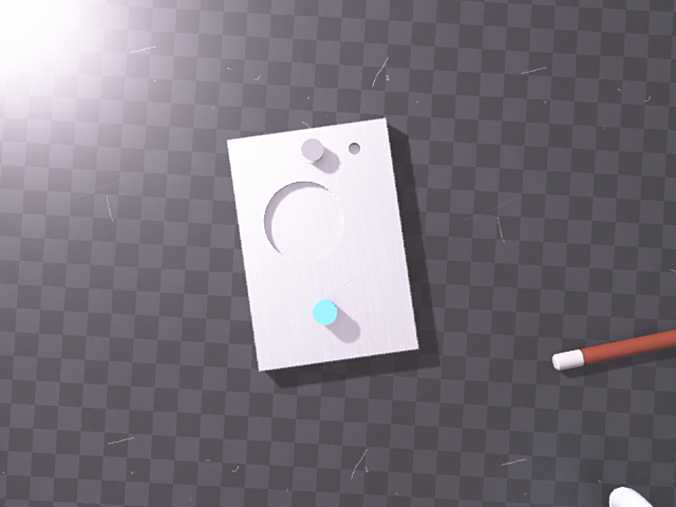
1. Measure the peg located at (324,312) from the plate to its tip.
around 0.01 meters
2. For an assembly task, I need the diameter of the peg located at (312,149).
around 0.01 meters
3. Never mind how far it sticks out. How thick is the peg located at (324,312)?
around 0.01 meters
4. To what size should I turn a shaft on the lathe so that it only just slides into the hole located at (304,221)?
around 0.04 meters
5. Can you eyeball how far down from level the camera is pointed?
around 89°
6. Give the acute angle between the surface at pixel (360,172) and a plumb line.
around 90°
